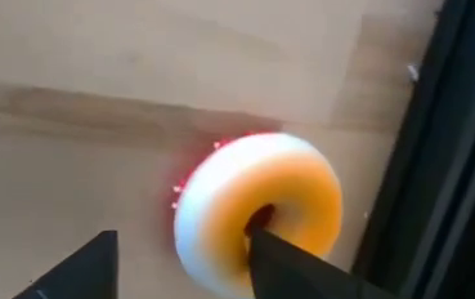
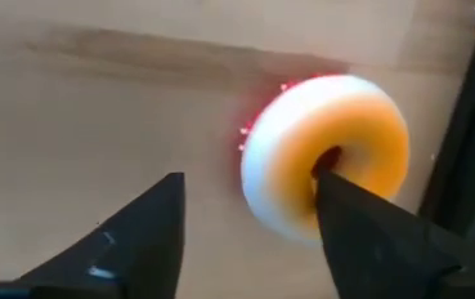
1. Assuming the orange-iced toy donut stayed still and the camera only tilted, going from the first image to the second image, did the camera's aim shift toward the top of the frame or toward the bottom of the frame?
toward the bottom of the frame
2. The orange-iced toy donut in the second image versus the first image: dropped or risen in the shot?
risen
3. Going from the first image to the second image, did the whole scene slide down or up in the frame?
up
